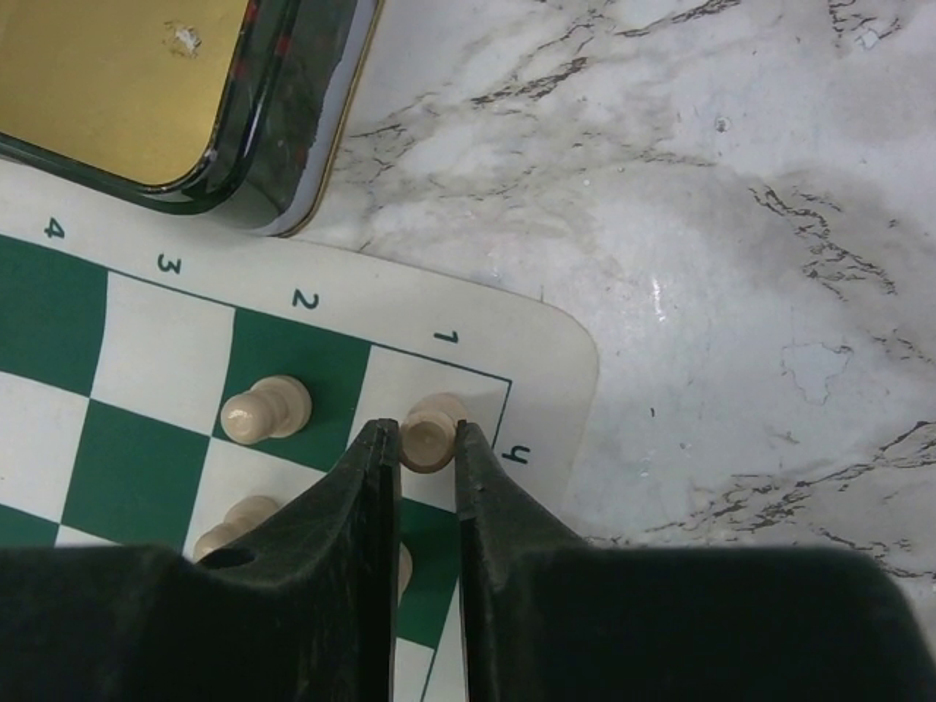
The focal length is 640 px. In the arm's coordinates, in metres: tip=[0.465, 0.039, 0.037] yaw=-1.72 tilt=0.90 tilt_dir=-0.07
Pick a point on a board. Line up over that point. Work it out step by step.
Board: at (57, 321)
Spot straight below the gripper: (428, 435)
Offset right in the picture ≈ -0.105 m
Offset up in the picture ≈ 0.030 m
Picture right, in the arm's axes = (cos(yaw), sin(yaw)) = (cos(-1.72), sin(-1.72)) = (-0.149, -0.989)
Picture up, in the arm's axes = (-sin(yaw), cos(yaw)) = (0.989, -0.149)
Move = offset right × picture right + offset up × picture up = -0.105 × (-0.149, -0.989) + 0.030 × (0.989, -0.149) = (0.045, 0.099) m
Target = tip + move = (0.465, 0.039) + (0.045, 0.099) = (0.510, 0.138) m
Length of the move = √(0.045² + 0.099²) = 0.109 m
Already lined up (within 0.02 m)? 0.109 ≥ 0.02, so no
